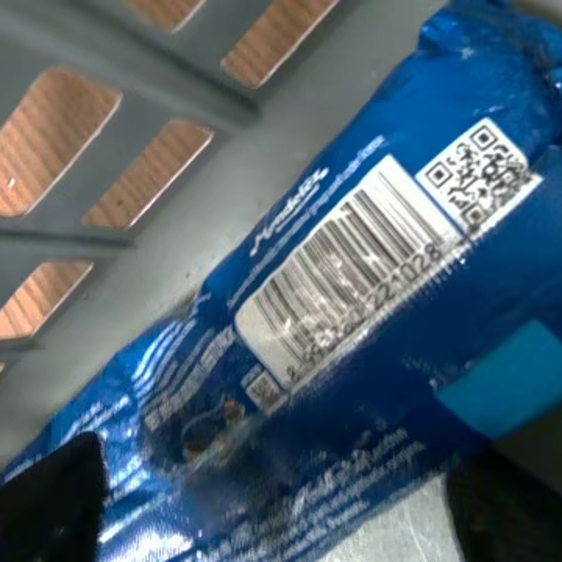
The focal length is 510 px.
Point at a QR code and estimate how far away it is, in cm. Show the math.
Pixel: (480, 180)
Endpoints: (445, 209), (514, 145)
Apparent span = sqrt((514 - 445)**2 + (209 - 145)**2) = 94 px
Actual span ~ 1.2 cm
Depth = focal length * actual span / apparent span = 510 * 1.2 / 94 = 6.5 cm
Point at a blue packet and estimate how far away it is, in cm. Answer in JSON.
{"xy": [500, 241], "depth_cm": 6.6}
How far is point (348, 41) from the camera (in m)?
0.09
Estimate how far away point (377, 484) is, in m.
0.08
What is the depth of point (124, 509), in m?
0.10
